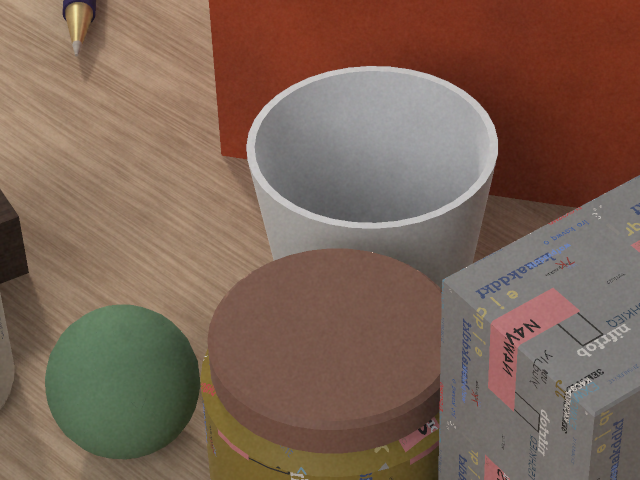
1. how far away is the ball at (122, 382) from the camera in this shot
A) 24.5 cm
B) 41.4 cm
C) 70.0 cm
C
2. Which sits in front relative to the camera, the cup at (375, 167) or the jar at (325, 371)?
A) the cup
B) the jar
B
3. I need to know which of the spot at pixel (634, 432) and the spot at pixel (255, 232) is farther from the camera.
A) the spot at pixel (255, 232)
B) the spot at pixel (634, 432)
A
4. Is the spot at pixel (623, 30) more than 50 cm from where the picture was taken?
A) No
B) Yes
B
5. distance from the cup at (375, 167) to the spot at pixel (613, 22)?
A) 5.5 cm
B) 20.9 cm
C) 10.8 cm
C
